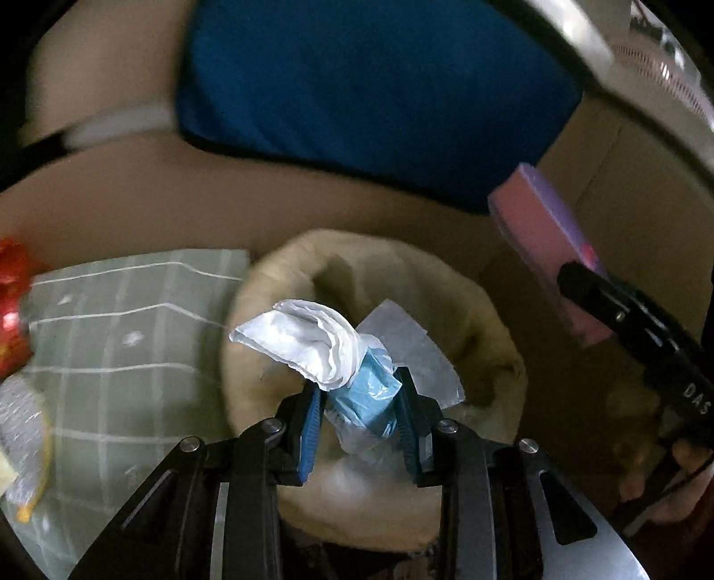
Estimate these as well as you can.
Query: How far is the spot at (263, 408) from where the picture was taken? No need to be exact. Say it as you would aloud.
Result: thirteen centimetres
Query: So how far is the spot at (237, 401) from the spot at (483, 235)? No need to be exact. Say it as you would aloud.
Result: thirty-five centimetres
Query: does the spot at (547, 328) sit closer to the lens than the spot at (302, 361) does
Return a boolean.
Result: false
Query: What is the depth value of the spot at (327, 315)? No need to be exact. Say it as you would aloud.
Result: eleven centimetres
